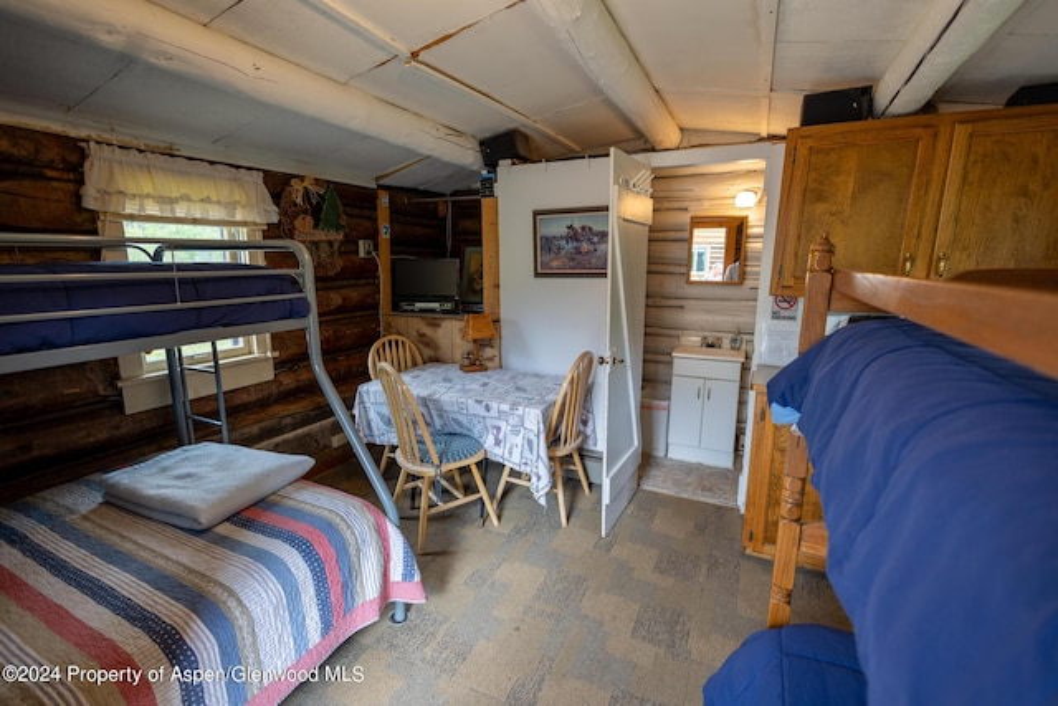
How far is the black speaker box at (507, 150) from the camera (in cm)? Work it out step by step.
Edge pixels: (481, 155), (534, 145)
True size ~ 37.5 cm
Size in the image = sqrt((534 - 481)**2 + (155 - 145)**2) = 54 px
Focal length ~ 470 px
Depth = focal length * true size / size in the image = 470 * 37.5 / 54 = 326.4 cm
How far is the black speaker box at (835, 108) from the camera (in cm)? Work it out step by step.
Edge pixels: (800, 110), (873, 102)
True size ~ 32.7 cm
Size in the image = sqrt((873 - 800)**2 + (110 - 102)**2) = 73 px
Depth = focal length * true size / size in the image = 470 * 32.7 / 73 = 210.5 cm
